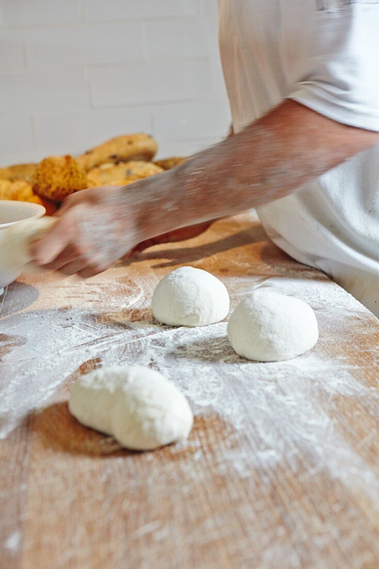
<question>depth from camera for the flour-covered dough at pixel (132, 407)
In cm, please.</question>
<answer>71.5 centimetres.</answer>
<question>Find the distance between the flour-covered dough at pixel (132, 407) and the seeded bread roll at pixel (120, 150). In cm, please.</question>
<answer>89.2 centimetres.</answer>
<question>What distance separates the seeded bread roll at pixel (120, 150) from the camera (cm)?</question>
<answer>153.3 centimetres.</answer>
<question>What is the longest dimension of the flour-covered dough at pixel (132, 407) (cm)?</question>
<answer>10.6 centimetres.</answer>
